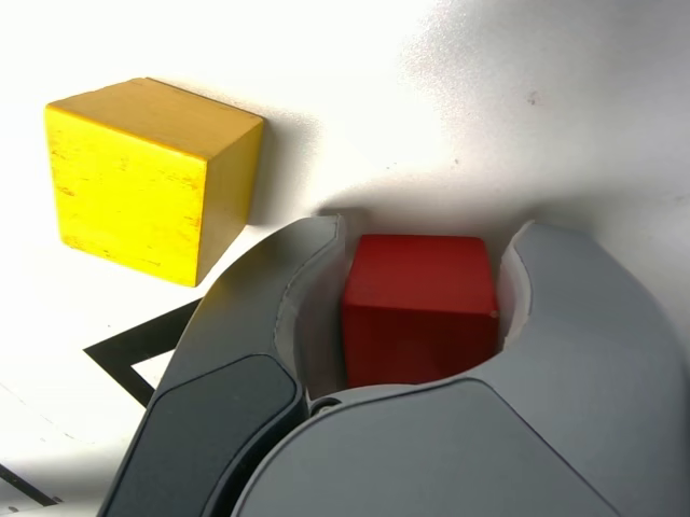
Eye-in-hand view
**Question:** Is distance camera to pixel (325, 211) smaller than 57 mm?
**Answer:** no

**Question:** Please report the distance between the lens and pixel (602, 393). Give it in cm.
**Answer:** I'd estimate 5.9 cm.

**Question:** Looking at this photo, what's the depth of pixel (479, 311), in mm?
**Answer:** It's 103 mm away.

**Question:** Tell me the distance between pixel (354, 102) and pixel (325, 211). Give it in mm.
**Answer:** Straight line: 37 mm.

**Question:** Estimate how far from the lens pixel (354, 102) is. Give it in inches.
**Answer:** 4.8 in, roughly.

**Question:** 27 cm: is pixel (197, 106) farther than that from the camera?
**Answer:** no

